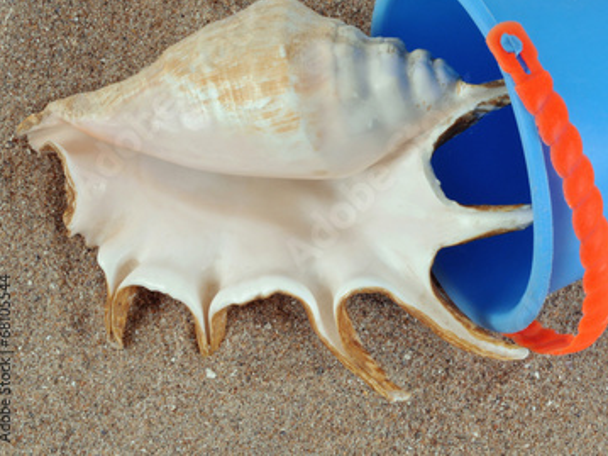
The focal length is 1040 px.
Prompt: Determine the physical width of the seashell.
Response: 14.9cm

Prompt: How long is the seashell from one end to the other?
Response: 21.2cm

